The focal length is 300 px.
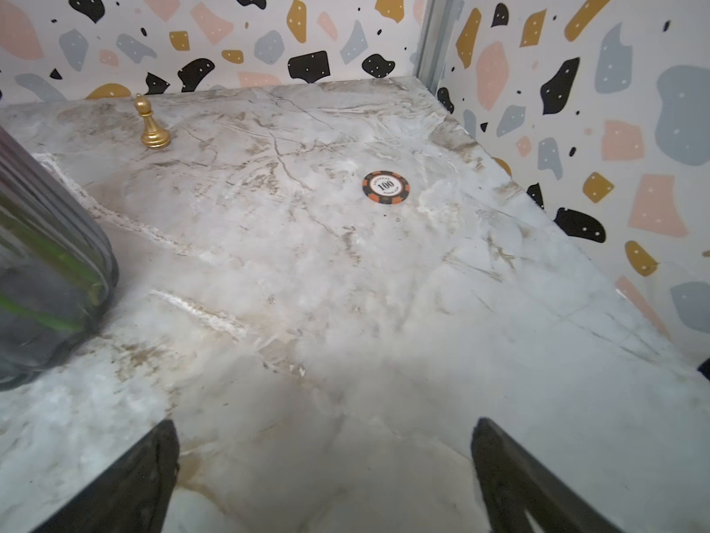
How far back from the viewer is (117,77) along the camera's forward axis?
13.55 inches

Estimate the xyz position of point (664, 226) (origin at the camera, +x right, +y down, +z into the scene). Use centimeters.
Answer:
(21.8, -2.7, 23.5)

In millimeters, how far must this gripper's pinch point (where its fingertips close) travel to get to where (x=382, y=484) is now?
57

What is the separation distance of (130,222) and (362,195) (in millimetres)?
180

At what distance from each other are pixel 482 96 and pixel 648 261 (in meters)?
0.24

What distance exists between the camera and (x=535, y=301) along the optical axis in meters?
0.20

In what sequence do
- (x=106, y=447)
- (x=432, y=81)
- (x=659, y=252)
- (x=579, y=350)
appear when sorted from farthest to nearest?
(x=432, y=81)
(x=659, y=252)
(x=579, y=350)
(x=106, y=447)

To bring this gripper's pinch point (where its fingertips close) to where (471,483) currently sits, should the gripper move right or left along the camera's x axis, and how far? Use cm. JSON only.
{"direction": "right", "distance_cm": 5.9}

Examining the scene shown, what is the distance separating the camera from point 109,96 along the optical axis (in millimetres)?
353

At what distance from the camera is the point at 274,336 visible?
16.6 cm

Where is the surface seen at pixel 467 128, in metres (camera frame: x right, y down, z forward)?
(0.144, -0.168, 0.405)

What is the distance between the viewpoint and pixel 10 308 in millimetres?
112

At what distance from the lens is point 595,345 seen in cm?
18.7

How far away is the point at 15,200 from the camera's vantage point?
0.11m

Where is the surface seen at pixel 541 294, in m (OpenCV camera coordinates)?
(0.119, 0.017, 0.206)

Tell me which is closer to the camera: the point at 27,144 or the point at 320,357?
the point at 320,357

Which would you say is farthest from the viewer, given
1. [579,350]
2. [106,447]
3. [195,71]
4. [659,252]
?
[195,71]

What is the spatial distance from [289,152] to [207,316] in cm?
17.2

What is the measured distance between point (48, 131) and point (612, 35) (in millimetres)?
501

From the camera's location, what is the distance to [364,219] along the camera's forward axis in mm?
233

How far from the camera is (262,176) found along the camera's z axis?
0.25 m

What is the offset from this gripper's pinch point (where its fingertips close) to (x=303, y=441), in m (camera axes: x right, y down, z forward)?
(-0.016, 0.026, 0.042)

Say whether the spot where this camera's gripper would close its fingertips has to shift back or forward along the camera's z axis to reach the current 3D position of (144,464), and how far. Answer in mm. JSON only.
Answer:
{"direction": "back", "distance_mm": 22}

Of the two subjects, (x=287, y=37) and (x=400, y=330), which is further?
(x=287, y=37)

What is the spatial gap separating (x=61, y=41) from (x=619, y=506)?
1.911ft

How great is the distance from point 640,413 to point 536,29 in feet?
1.01

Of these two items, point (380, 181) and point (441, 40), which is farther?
point (441, 40)
